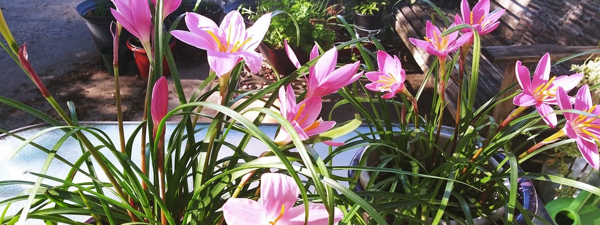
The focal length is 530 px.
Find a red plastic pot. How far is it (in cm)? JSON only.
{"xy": [145, 57], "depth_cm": 144.7}
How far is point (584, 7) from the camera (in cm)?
111.3
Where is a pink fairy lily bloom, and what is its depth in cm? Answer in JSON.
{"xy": [226, 40], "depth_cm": 51.3}
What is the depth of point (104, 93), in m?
1.417
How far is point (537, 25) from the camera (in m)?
1.189
